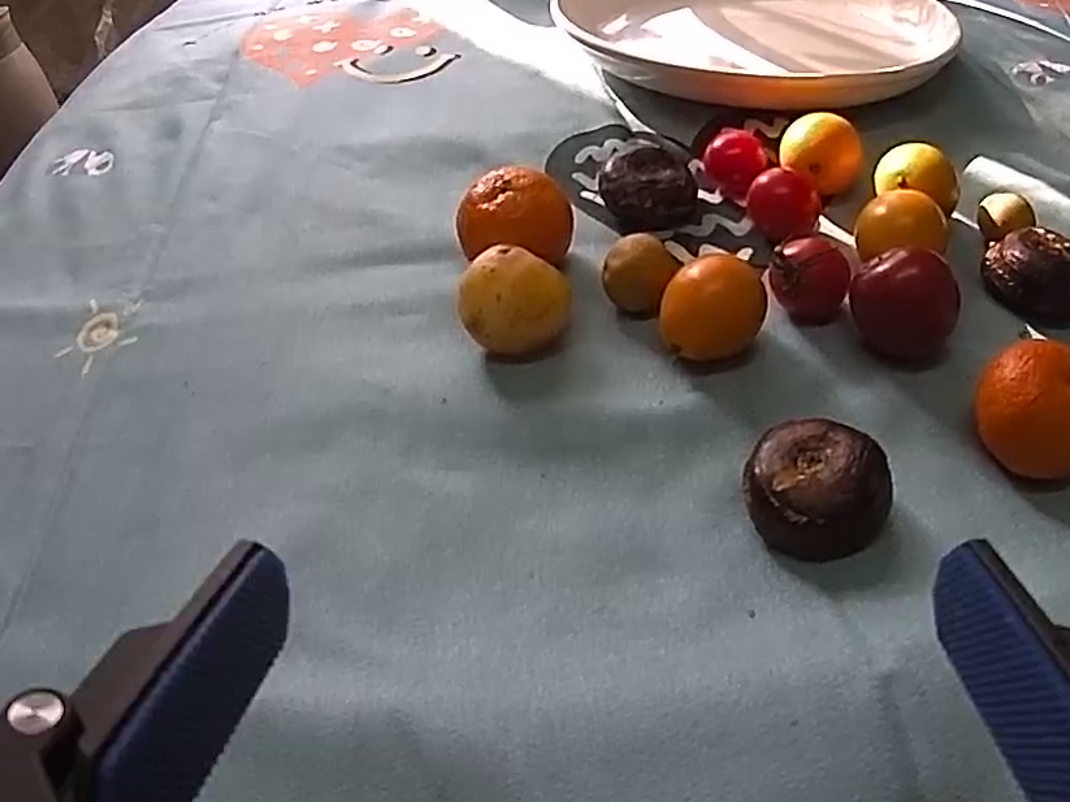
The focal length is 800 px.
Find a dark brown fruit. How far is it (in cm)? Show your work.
Position in the image: (648, 182)
Edges: (598, 187), (697, 187)
Apparent size = 697 − 598 = 99 px
Real size ≈ 4.2 cm
Depth = focal length × real size ÷ apparent size = 800 × 4.2 ÷ 99 = 33.9 cm
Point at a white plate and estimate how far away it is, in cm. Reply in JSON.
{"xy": [713, 24], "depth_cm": 50.9}
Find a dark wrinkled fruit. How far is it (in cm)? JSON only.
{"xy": [814, 476], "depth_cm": 21.0}
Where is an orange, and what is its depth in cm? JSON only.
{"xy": [1038, 393], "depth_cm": 21.2}
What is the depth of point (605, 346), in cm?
28.2
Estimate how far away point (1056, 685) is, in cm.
7.3
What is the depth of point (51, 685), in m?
0.17
